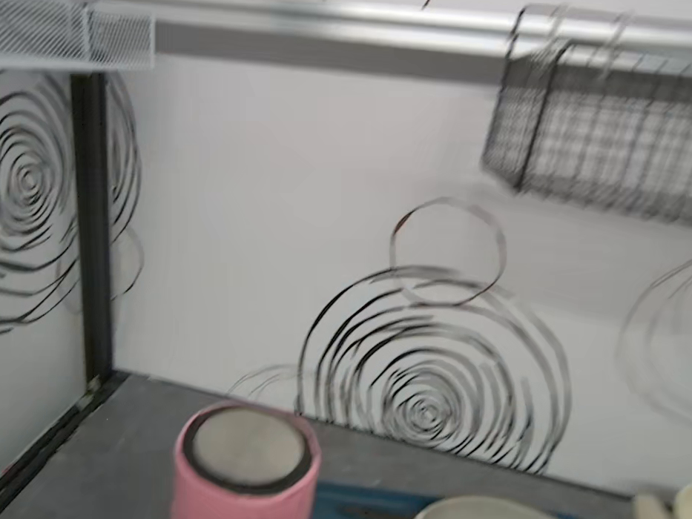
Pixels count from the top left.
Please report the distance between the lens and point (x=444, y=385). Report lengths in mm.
621 mm
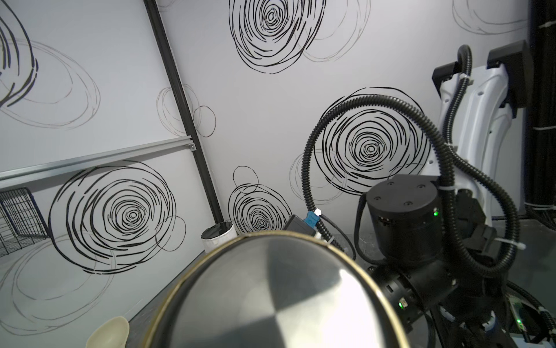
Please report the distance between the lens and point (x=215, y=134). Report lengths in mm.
800 mm
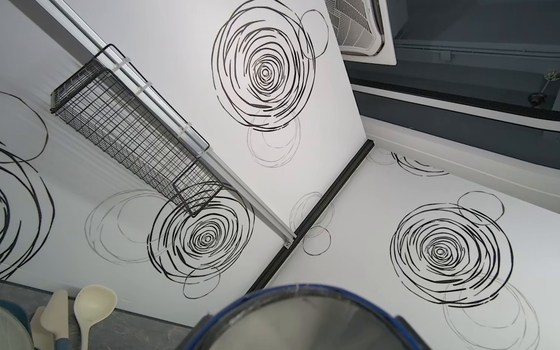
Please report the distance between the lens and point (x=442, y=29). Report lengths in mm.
2014 mm
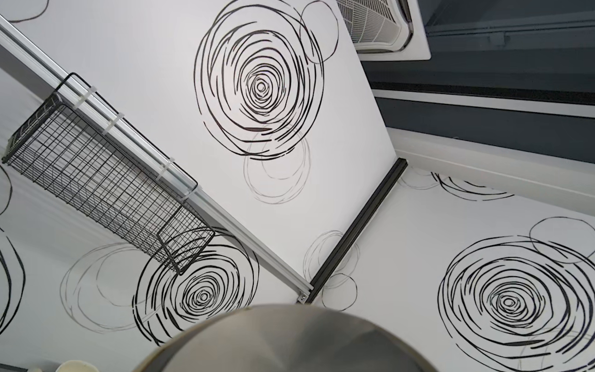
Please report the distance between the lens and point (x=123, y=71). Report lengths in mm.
533 mm
